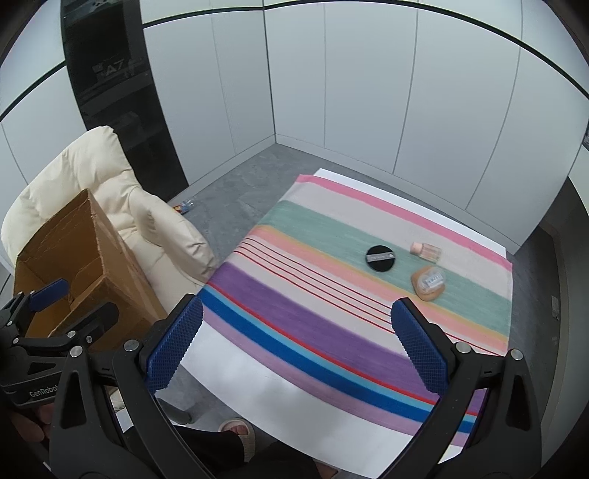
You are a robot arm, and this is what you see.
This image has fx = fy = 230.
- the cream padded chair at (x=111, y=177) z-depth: 18.0 in
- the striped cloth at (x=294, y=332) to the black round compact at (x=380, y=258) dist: 7.6 in
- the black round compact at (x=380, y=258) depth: 14.9 in
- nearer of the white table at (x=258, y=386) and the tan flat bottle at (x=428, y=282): The white table
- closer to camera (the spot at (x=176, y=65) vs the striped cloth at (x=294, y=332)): The striped cloth at (x=294, y=332)
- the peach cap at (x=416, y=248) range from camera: 15.0 in
